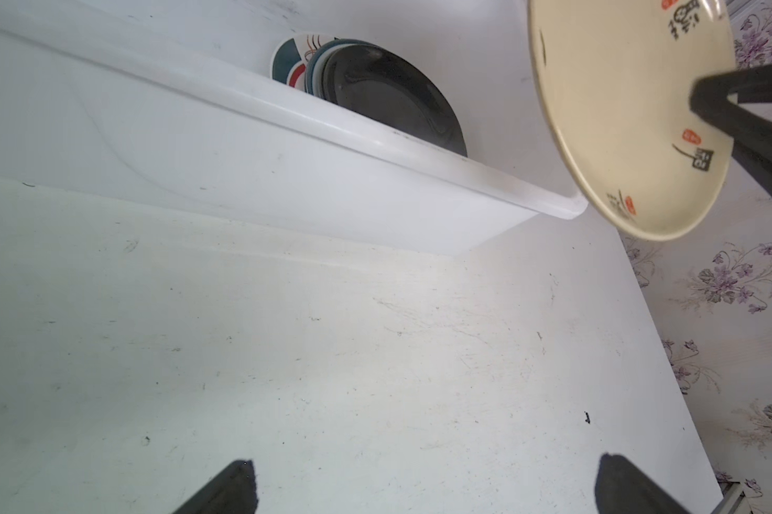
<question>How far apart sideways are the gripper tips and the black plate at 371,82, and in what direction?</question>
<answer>Roughly 5.8 centimetres left for the black plate at 371,82.</answer>
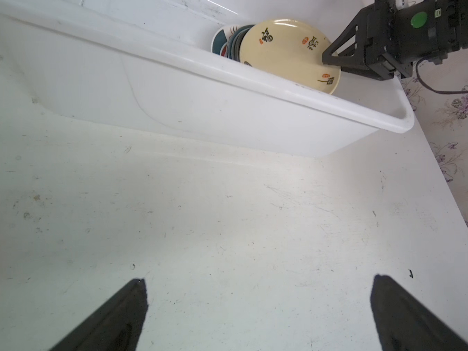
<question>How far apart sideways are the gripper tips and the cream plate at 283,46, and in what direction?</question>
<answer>Roughly 3.2 centimetres right for the cream plate at 283,46.</answer>
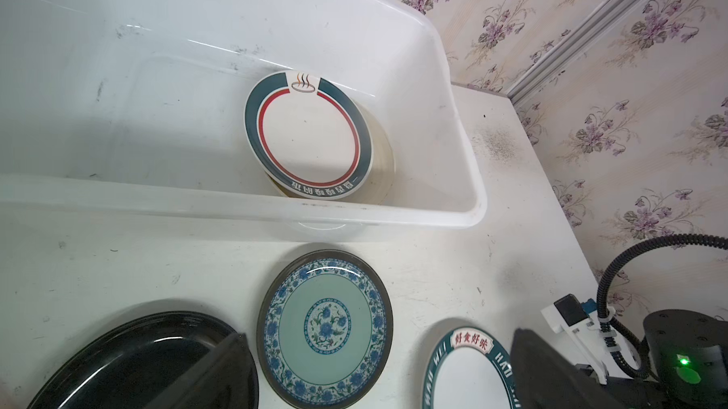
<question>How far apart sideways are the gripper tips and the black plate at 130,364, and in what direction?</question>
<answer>Roughly 20.3 centimetres left for the black plate at 130,364.</answer>
